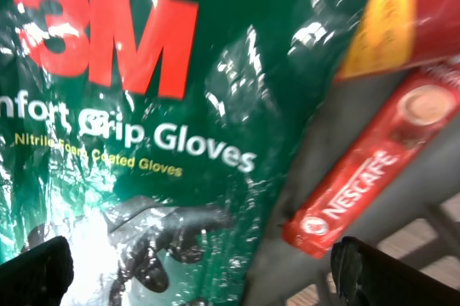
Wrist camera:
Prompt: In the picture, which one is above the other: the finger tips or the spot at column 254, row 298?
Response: the finger tips

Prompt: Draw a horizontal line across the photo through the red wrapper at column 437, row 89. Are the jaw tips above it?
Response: no

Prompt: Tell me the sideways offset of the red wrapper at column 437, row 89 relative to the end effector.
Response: 10.3 centimetres to the right

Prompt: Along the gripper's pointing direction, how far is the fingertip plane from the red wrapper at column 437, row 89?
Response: 5.0 centimetres

